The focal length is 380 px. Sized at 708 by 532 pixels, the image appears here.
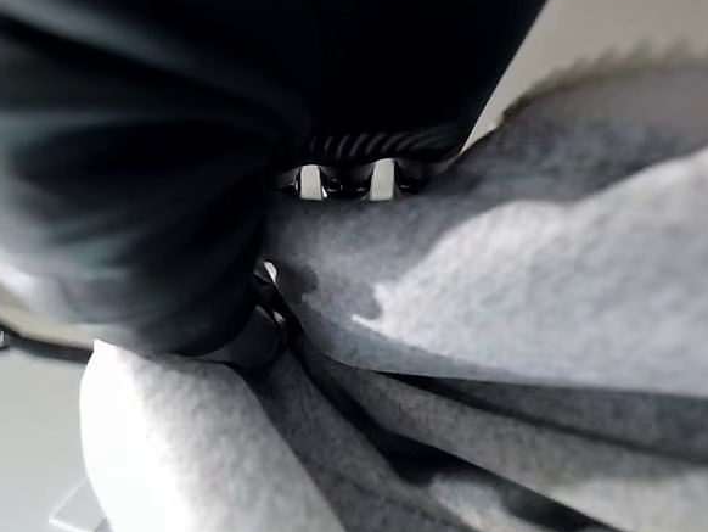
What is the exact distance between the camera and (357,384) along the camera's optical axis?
0.080 m

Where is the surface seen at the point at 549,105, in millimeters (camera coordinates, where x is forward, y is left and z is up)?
(66, -31, 25)

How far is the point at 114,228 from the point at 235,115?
0.022 metres

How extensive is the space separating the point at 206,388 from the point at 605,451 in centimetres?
6.9

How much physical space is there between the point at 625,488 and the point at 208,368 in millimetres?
73

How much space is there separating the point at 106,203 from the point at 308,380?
0.177 ft

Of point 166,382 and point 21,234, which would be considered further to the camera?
point 166,382

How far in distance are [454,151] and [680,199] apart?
42 mm

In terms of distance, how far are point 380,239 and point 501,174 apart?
0.072 feet

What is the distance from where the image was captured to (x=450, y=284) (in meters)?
0.065

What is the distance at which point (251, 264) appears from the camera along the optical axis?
7.2 cm

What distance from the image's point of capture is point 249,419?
68 mm

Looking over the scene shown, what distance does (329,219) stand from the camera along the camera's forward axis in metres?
0.075

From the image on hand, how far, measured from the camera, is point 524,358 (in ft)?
0.207

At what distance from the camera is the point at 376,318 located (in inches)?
2.81

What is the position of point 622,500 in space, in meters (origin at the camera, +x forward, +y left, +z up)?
(0.062, -0.042, -0.037)

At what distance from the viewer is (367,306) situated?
0.072 metres

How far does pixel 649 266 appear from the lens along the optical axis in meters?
0.055

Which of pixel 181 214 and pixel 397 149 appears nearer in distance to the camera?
pixel 181 214

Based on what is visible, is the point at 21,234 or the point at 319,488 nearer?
the point at 21,234

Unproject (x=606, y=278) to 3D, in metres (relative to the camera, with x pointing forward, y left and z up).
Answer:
(0.057, -0.035, -0.002)
